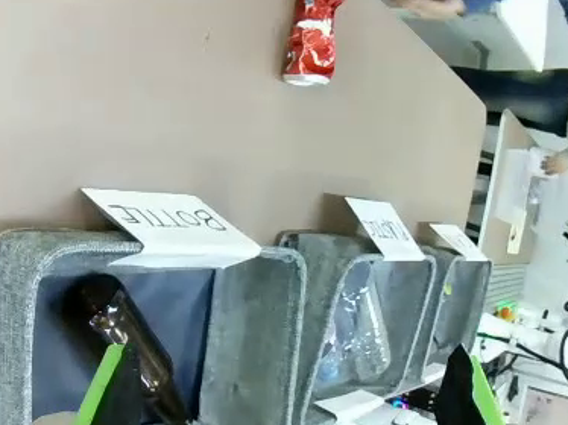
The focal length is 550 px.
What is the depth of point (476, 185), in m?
2.037
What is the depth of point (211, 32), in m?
0.498
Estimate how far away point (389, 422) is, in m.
1.074
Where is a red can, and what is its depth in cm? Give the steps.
Pixel: (313, 23)
Edges: (293, 22), (335, 28)
Size in the image = √((335 − 293)² + (28 − 22)²) = 42 px
True size ≈ 4.6 cm
Depth = focal length × true size / size in the image = 550 × 4.6 / 42 = 60.2 cm
